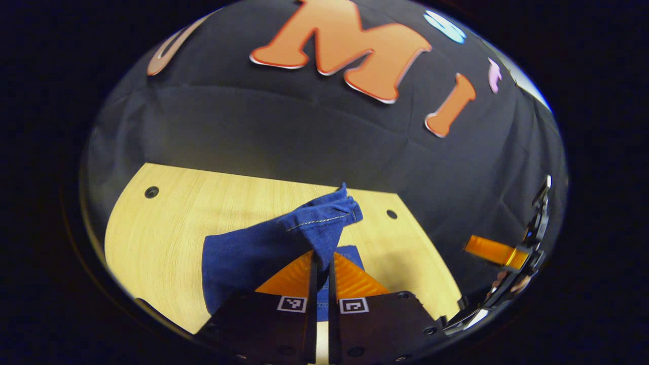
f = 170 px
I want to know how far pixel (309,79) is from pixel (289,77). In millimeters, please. 42 mm
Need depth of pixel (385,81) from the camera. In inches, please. 11.8 in
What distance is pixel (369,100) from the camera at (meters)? 0.343 m
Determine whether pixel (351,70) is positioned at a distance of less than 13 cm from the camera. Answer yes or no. no
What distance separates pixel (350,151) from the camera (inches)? 19.1 in
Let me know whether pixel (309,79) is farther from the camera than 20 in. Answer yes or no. no
